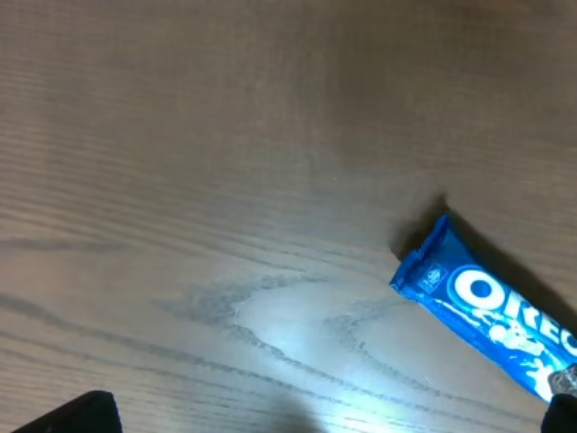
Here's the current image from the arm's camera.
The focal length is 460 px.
From the end effector fingertips to the Oreo pack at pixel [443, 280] it is 18.6 cm.
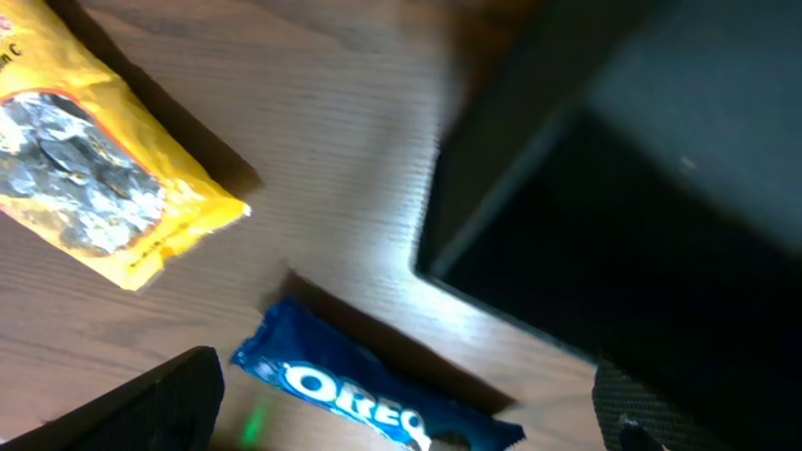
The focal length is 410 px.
From the end effector fingertips to the yellow snack packet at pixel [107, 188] it is 17.2 cm.
